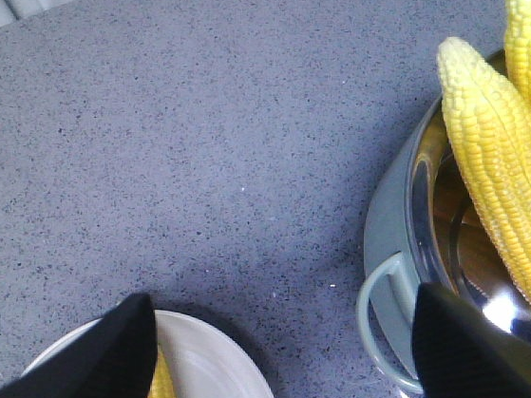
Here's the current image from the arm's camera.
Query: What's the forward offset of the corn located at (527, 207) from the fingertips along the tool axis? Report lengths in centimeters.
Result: To be level with the corn located at (527, 207), the gripper must still advance 13.6 cm.
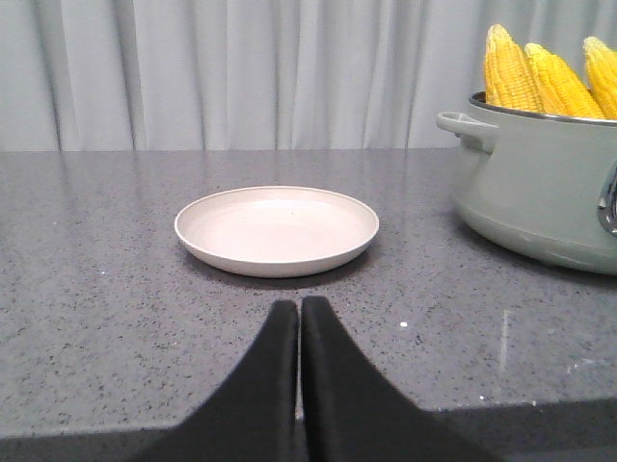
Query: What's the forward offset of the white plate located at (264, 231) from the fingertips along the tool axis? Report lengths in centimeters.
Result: To be level with the white plate located at (264, 231), the gripper must still advance 34.3 cm.
